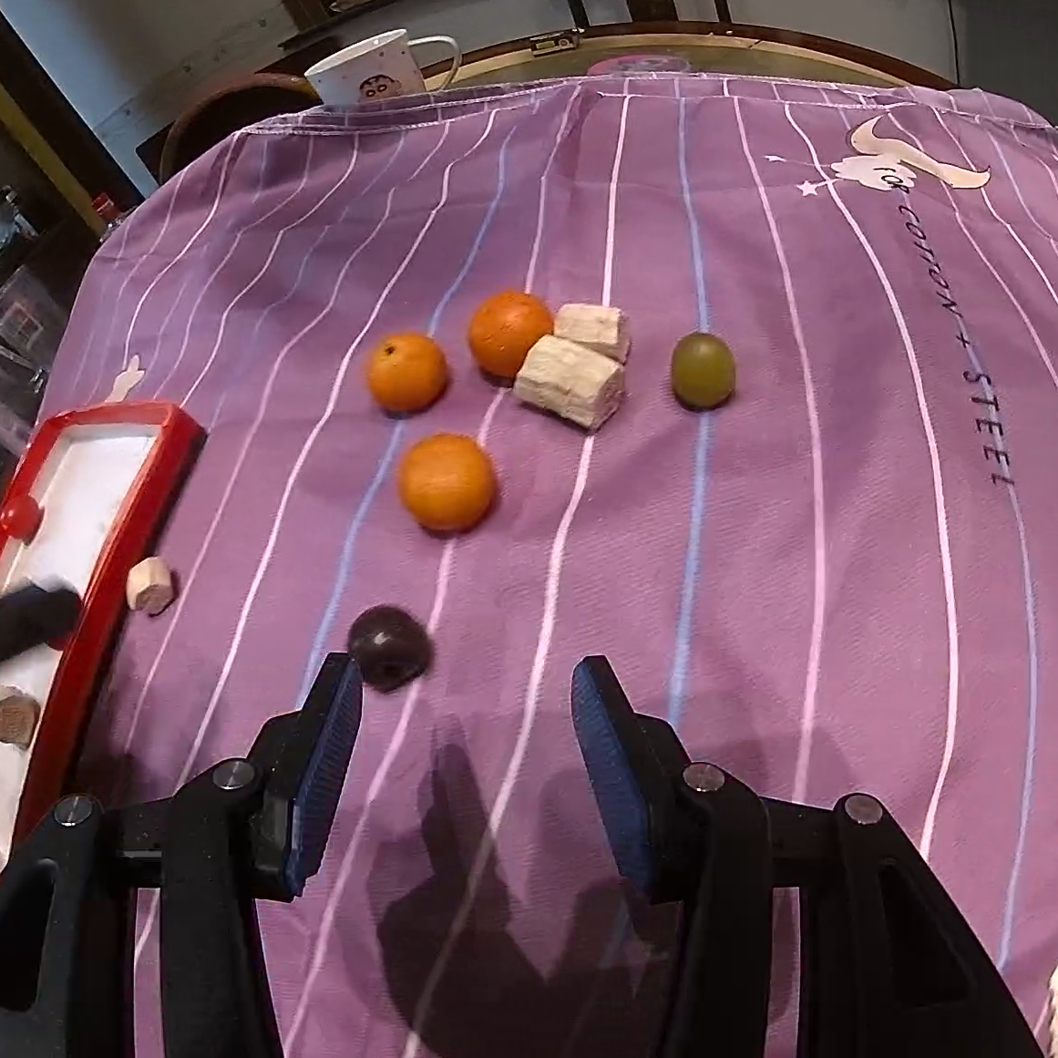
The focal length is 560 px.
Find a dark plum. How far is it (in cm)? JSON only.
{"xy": [387, 647], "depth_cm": 17.0}
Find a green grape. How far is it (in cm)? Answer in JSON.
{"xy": [702, 370], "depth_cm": 17.8}
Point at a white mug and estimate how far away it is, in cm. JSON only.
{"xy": [372, 70], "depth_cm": 35.7}
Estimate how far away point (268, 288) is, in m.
0.341
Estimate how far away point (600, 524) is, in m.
0.182
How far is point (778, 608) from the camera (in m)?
0.146
